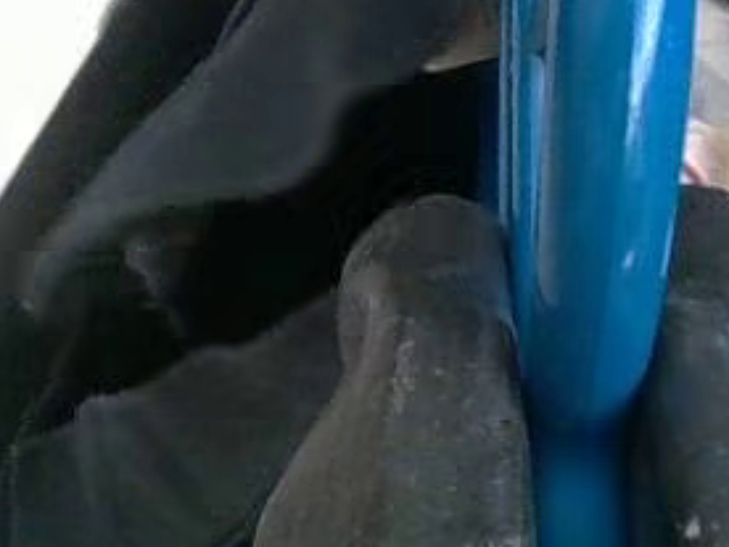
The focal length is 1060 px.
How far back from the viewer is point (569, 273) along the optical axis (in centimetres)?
6.5

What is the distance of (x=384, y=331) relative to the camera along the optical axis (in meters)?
0.072

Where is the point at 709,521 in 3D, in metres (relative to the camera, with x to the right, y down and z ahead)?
(0.019, 0.014, 0.059)

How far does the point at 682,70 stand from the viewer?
6.3 cm

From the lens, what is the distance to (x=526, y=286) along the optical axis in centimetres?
6.9

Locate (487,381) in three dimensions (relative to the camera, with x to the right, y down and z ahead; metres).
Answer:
(0.008, 0.007, 0.067)

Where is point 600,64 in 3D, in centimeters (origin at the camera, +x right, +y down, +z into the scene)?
(1.4, -1.2, 6.2)

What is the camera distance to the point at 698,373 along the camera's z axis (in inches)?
2.61

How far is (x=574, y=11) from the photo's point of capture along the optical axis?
0.205 feet

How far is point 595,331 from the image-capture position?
2.58 inches

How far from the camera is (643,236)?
0.063 meters

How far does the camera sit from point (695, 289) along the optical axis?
2.85 inches
